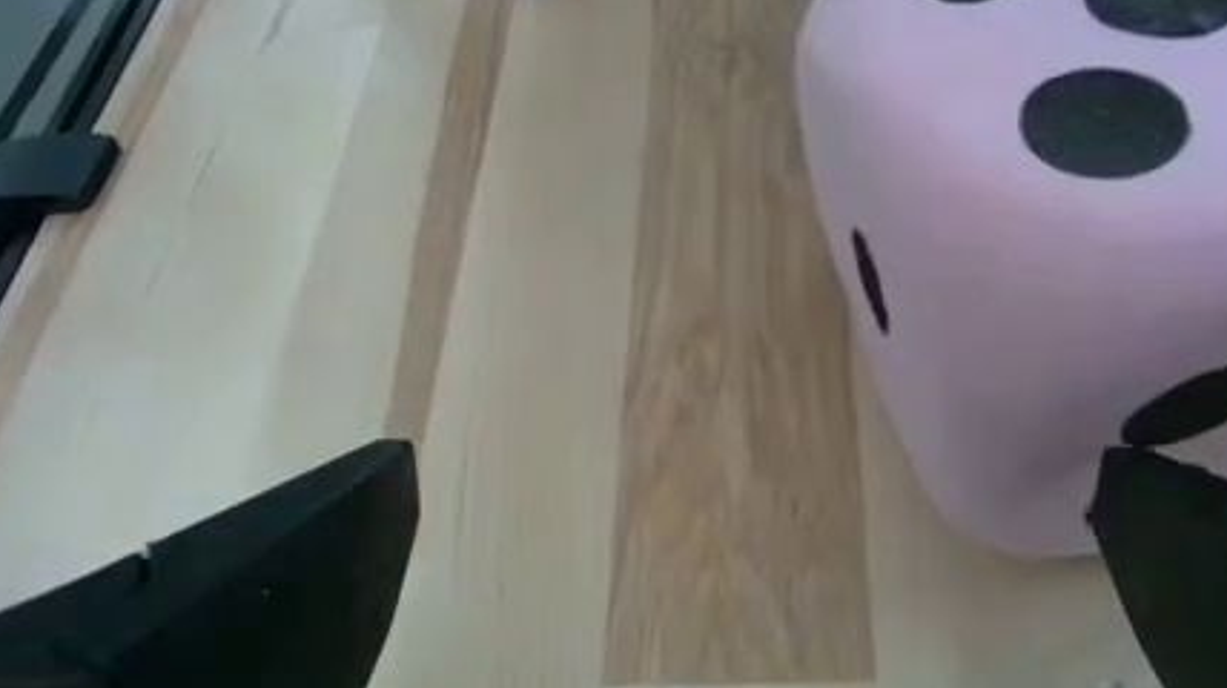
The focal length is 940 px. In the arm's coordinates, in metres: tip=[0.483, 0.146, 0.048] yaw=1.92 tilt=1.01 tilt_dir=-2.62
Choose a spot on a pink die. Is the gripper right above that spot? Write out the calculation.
Pink die: at (1194, 73)
Spot straight below the gripper: (831, 633)
Gap right in the picture ~ 0.053 m
Gap up in the picture ~ 0.031 m
Picture right, in the arm's axes = (cos(yaw), sin(yaw)) = (cos(1.92), sin(1.92)) = (-0.342, 0.940)
Picture up, in the arm's axes = (-sin(yaw), cos(yaw)) = (-0.940, -0.342)
Move = gap right * picture right + gap up * picture up = 0.053 * (-0.342, 0.940) + 0.031 * (-0.940, -0.342) = (-0.047, 0.039) m
Target = tip + move = (0.483, 0.146) + (-0.047, 0.039) = (0.436, 0.185) m
Length of the move = sqrt((-0.047)**2 + 0.039**2) = 0.061 m
Lined up (within 0.02 m)? 0.061 >= 0.02, so no
